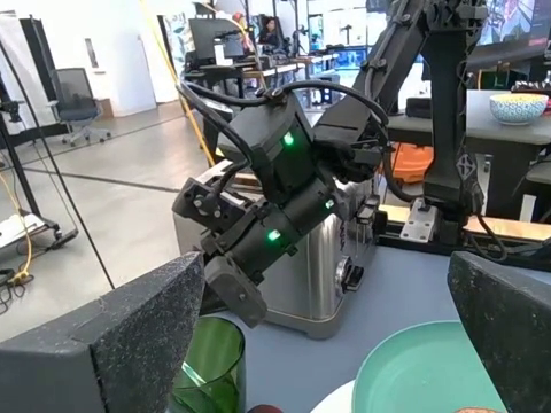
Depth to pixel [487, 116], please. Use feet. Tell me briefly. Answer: About 2.9 feet.
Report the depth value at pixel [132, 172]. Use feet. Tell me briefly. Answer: Maybe 13.5 feet.
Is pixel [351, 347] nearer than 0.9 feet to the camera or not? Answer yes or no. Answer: No.
